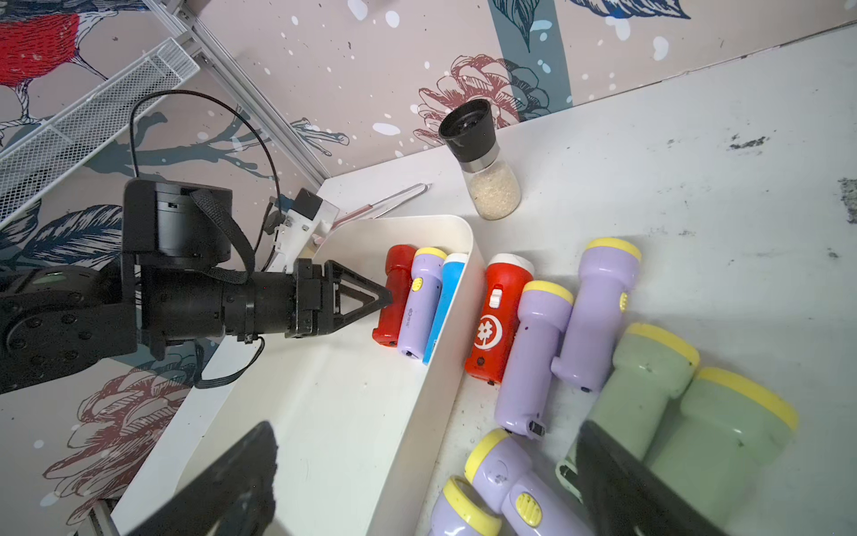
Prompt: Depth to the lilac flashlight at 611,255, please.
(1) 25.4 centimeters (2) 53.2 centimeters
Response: 1

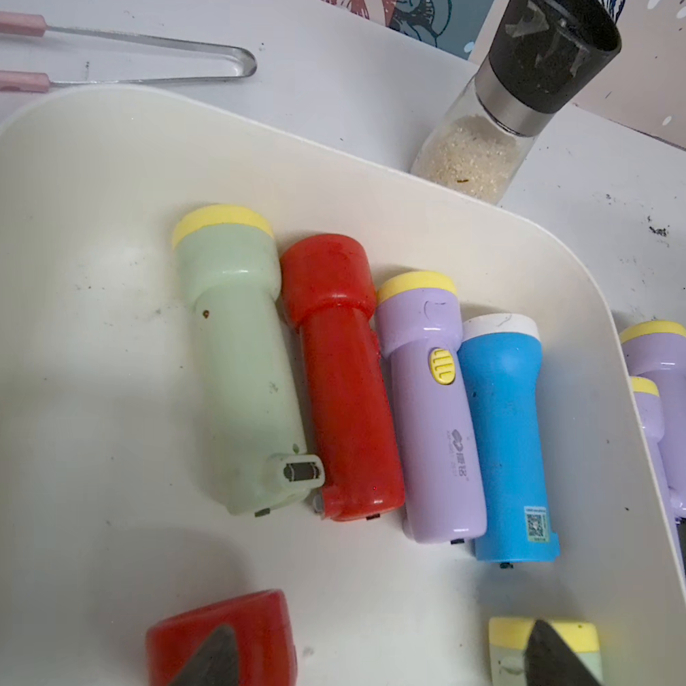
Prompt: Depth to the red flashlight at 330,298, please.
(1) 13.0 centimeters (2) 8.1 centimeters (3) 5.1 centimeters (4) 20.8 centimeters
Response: 4

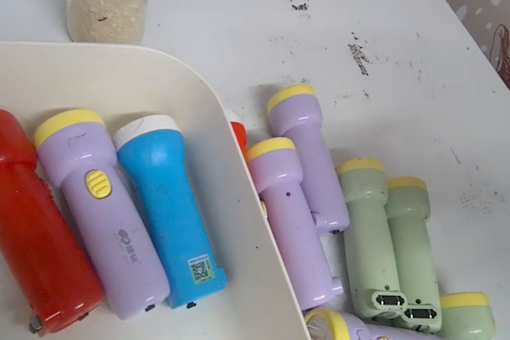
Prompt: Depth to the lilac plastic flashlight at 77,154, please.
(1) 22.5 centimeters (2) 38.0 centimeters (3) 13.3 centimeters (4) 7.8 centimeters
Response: 1

